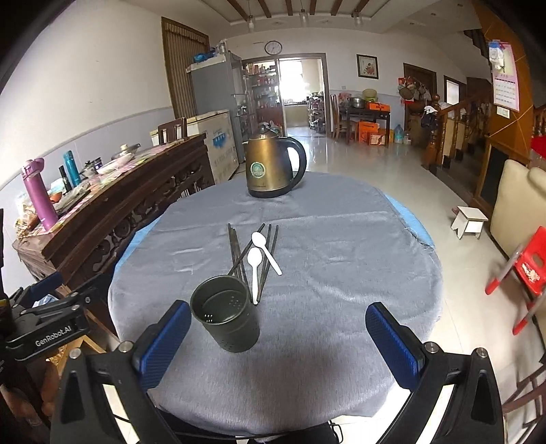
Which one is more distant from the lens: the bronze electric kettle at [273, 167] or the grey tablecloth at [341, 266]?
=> the bronze electric kettle
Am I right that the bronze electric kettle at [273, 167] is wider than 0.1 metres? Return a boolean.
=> true
